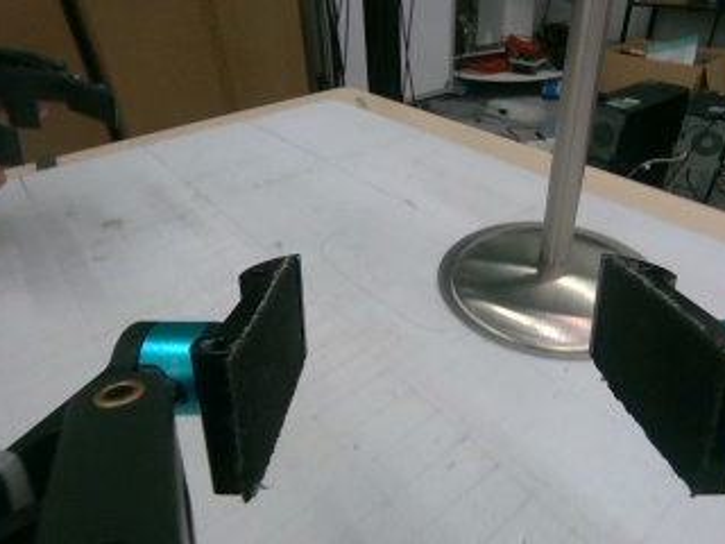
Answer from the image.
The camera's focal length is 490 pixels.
Tell me how far into the scene pixel 384,39 sits, measured from the camera.
Somewhere near 140.4 centimetres.
If I'm looking through this camera, how far away is pixel 53,286?
It's 36.2 centimetres away.
Give the depth of pixel 87,338 relative to the camera.
I'd say 31.1 centimetres.
Need depth of pixel 191,459 from the camera.
That's 23.4 centimetres.
What is the Euclidean distance between pixel 184,372 and pixel 191,459?
About 18.3 centimetres apart.
